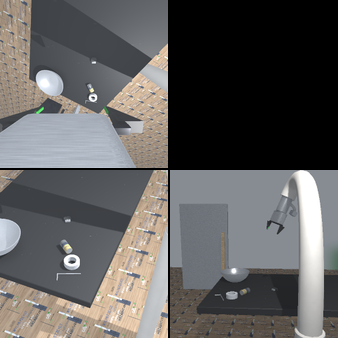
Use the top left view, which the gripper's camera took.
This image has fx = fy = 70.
Input: Between the hex key at column 90, row 101 and the bowl at column 49, row 82, what's the distance?
Output: That's roughly 31.7 centimetres.
Input: If you stretched a string from pixel column 91, row 36 straight to the plug at column 93, row 60, how long would it be?
Output: I get 10.5 centimetres.
Input: Tell me if the bowl at column 49, row 82 is farther away than the battery at column 90, row 87.
Output: Yes.
Input: Along the viewing direction, how far away is the plug at column 93, row 60?
Output: Around 36.2 centimetres.
Input: What is the Euclidean distance between the battery at column 90, row 87 and pixel column 29, row 26?
Output: About 150.4 centimetres, straight-line.
